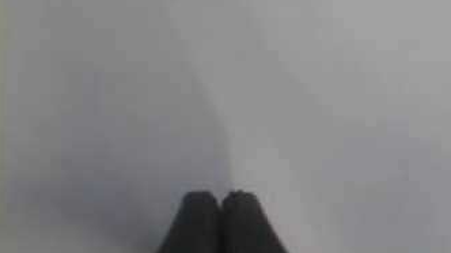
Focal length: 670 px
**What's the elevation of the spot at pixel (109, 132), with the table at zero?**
around 0.0cm

